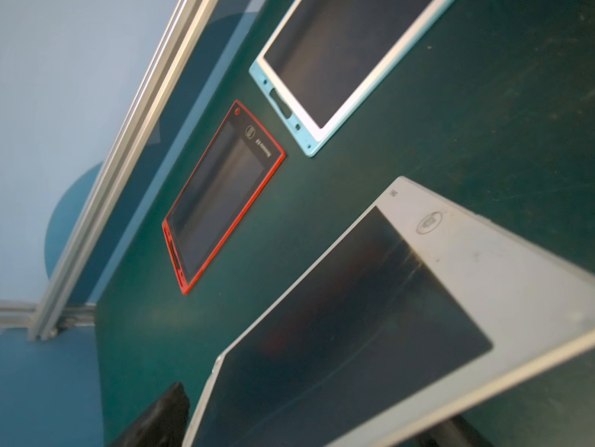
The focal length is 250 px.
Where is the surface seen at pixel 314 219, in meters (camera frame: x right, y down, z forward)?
(0.016, -0.002, 0.232)

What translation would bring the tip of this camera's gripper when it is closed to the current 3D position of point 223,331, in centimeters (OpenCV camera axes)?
(-8.2, 5.6, 18.0)

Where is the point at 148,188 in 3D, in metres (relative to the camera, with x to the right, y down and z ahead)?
(-0.260, -0.055, 0.437)

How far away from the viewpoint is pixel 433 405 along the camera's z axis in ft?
0.205

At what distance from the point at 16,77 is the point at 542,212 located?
507 mm

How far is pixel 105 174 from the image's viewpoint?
1.199ft

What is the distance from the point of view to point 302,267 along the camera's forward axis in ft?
0.744

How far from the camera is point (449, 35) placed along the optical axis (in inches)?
7.81

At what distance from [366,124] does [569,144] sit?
0.127m

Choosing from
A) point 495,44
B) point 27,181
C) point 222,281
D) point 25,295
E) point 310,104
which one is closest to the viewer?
point 495,44

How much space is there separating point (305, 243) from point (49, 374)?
549 millimetres

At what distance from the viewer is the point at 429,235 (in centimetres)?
11.4

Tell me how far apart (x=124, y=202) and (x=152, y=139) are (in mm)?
116

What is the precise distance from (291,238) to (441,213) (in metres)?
0.146

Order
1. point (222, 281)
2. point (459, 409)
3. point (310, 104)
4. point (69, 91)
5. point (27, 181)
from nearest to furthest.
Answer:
point (459, 409) < point (310, 104) < point (222, 281) < point (69, 91) < point (27, 181)

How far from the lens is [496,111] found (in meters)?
0.167

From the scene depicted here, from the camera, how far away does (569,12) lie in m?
0.159

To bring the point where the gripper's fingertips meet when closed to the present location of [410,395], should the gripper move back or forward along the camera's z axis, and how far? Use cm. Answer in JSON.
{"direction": "back", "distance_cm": 2.2}

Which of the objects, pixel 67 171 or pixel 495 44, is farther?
pixel 67 171

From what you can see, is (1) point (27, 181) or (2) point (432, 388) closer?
(2) point (432, 388)

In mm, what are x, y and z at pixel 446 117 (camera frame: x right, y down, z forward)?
(106, -69, 184)

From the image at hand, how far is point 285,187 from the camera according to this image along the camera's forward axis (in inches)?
10.42

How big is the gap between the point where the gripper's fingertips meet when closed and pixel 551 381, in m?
0.134

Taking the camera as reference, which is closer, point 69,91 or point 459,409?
point 459,409

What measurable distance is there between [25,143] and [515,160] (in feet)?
1.722

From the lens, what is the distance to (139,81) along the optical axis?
1.171ft

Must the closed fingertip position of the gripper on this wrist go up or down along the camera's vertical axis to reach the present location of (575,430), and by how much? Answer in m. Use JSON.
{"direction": "down", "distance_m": 0.034}
